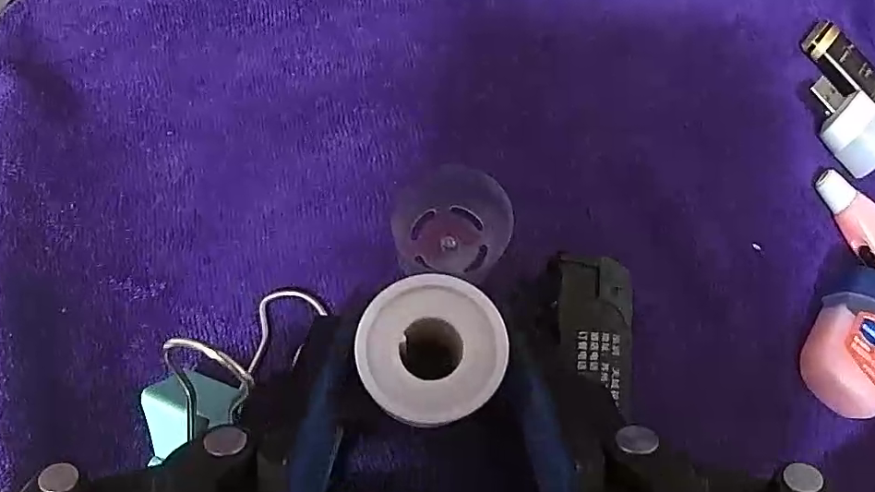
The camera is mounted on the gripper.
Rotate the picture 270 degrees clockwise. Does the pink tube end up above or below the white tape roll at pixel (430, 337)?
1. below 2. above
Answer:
2
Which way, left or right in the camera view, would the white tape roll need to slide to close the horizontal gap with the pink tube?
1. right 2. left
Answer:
1
